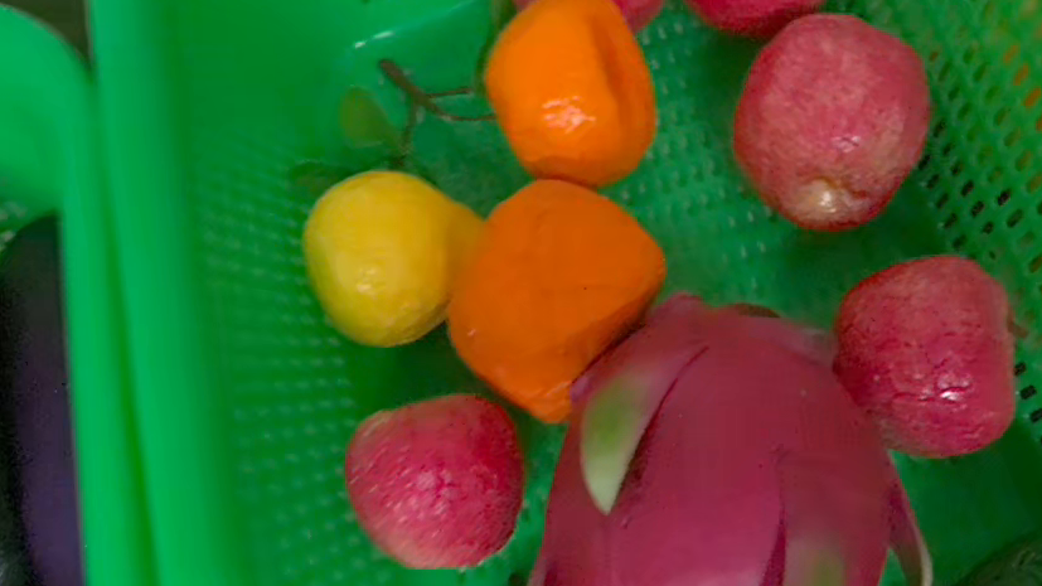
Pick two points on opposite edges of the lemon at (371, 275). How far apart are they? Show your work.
Actual span: about 5.2 cm
Edges: (345, 334), (417, 177)
Span in the image = sqrt((417 - 345)^2 + (334 - 177)^2) = 173 px
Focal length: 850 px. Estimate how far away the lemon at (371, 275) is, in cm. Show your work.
Depth = focal length * actual span / span in the image = 850 * 5.2 / 173 = 25.5 cm
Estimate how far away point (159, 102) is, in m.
0.239
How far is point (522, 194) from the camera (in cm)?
25.2
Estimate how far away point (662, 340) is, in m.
0.217
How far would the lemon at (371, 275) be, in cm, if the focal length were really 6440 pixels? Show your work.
Depth = focal length * actual span / span in the image = 6440 * 5.2 / 173 = 193.6 cm
